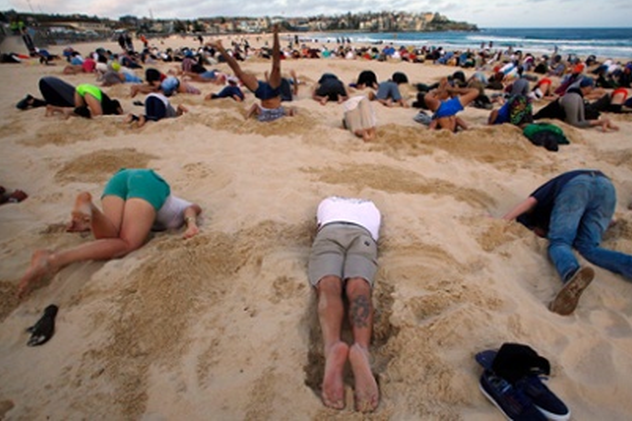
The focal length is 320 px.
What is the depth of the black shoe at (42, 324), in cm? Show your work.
Opposite edges: (58, 308), (27, 345)
Physical size across the line of sight ≈ 29.9 cm
Apparent size = √((58 - 27)² + (345 - 308)²) = 48 px
Distance = focal length × physical size / apparent size = 320 × 29.9 / 48 = 199.3 cm
